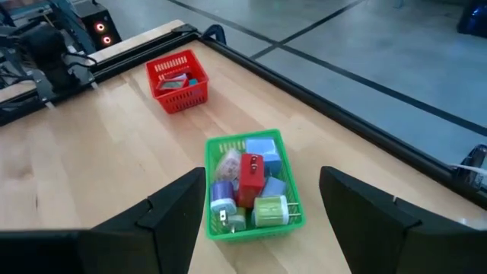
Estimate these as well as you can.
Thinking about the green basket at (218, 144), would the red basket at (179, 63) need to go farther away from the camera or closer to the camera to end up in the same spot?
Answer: closer
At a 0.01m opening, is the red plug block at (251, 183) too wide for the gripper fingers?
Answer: yes
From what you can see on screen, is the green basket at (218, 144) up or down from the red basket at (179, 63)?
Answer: down
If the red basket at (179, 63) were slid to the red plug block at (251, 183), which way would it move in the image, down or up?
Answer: down
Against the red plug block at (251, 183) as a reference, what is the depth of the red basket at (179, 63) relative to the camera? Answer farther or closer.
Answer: farther
